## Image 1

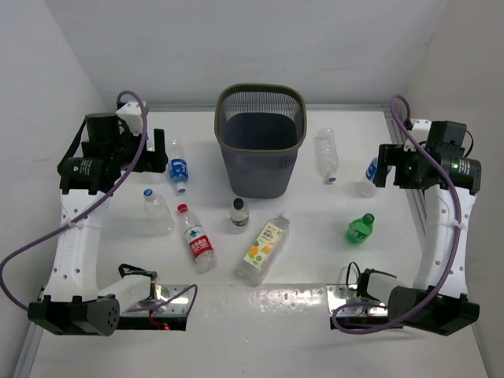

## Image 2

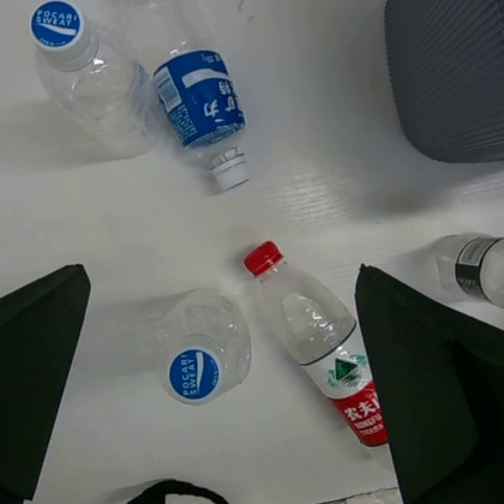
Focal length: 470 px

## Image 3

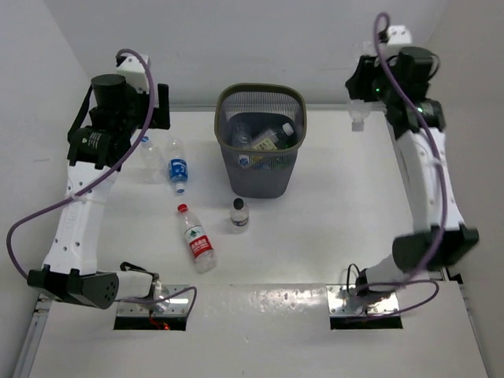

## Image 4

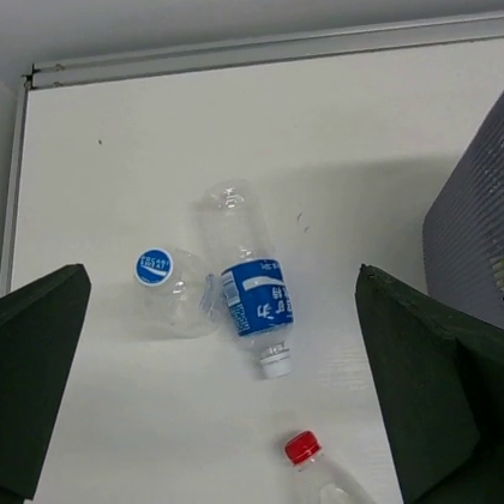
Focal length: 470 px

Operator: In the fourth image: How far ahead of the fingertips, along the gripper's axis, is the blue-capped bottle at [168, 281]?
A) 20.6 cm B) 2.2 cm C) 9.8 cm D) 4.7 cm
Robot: C
